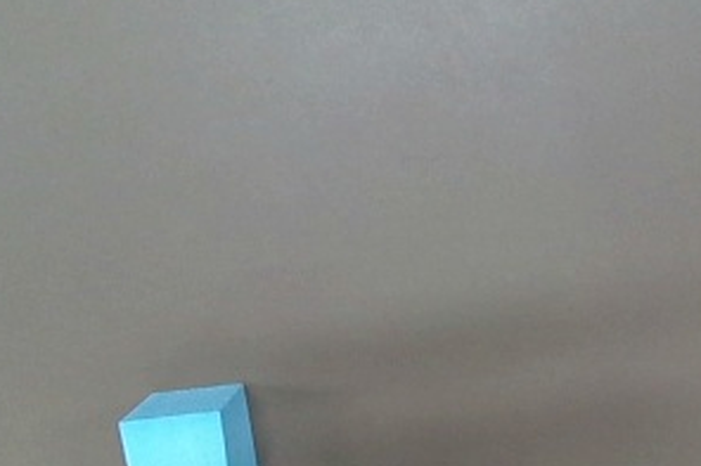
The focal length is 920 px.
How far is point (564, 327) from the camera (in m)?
0.576
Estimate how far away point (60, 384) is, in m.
0.582
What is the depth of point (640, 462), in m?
0.590
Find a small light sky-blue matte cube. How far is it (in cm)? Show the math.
Pixel: (190, 455)
Edges: (127, 462), (251, 443)
Span in the image = sqrt((251 - 127)**2 + (462 - 443)**2) = 125 px
Real span ~ 7.2 cm
Depth = focal length * real span / span in the image = 920 * 7.2 / 125 = 53.0 cm
